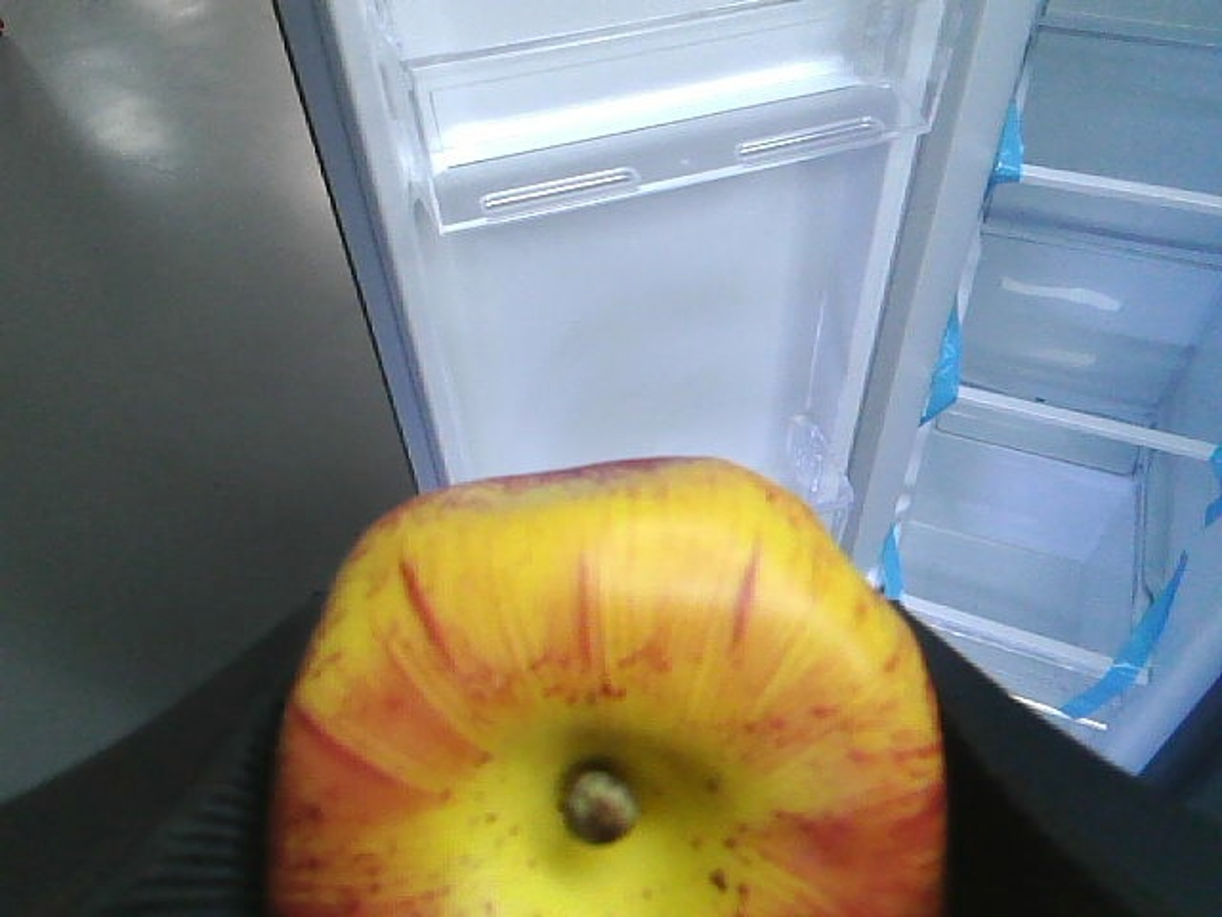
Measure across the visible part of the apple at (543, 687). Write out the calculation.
True size ~ 5.9 cm
Edges: (294, 687), (930, 687)
Size in the image = 930 - 294 = 636 px
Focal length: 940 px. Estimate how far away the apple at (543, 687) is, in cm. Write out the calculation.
Distance from the camera = focal length * true size / size in the image = 940 * 5.9 / 636 = 8.7 cm
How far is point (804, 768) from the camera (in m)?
0.083
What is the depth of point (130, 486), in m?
1.271
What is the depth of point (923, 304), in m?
0.757
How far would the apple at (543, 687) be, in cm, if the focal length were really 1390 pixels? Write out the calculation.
Distance from the camera = focal length * true size / size in the image = 1390 * 5.9 / 636 = 12.9 cm
